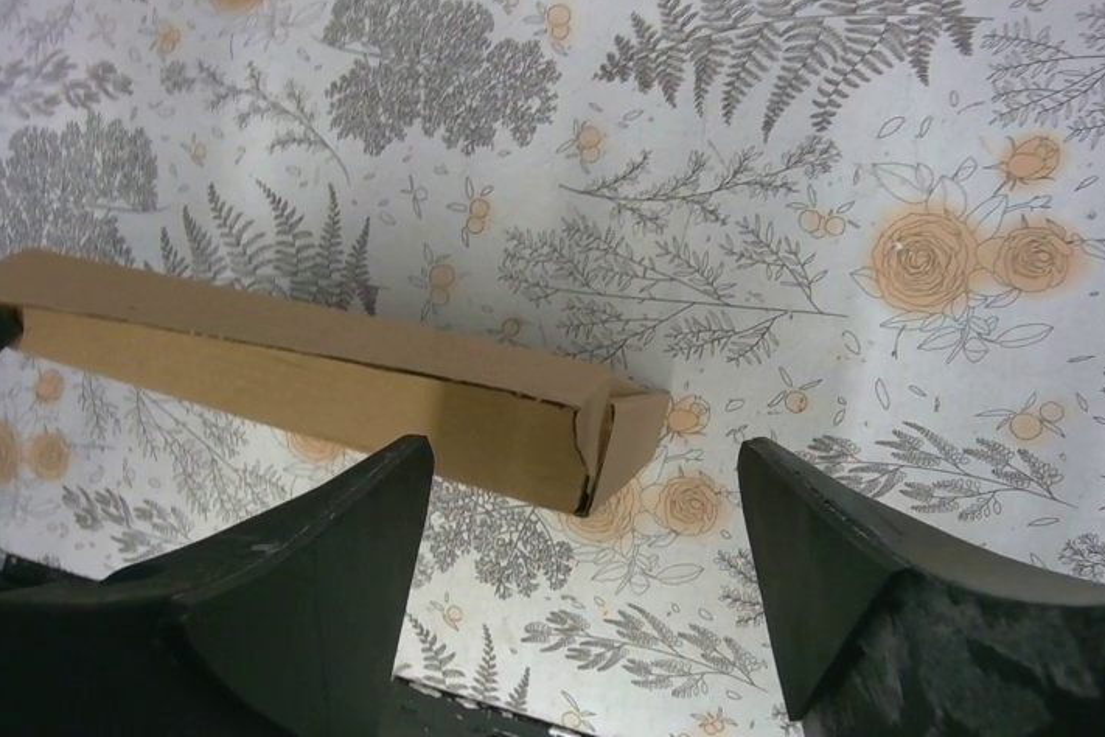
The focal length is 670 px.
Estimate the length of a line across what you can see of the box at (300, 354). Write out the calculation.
Actual span ≈ 3.8 cm
Endpoints: (280, 426), (314, 305)
Span in pixels = √((314 - 280)² + (426 - 305)²) = 126 px
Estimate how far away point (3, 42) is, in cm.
38.3
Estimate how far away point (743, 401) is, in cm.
29.2
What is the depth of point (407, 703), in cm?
32.8
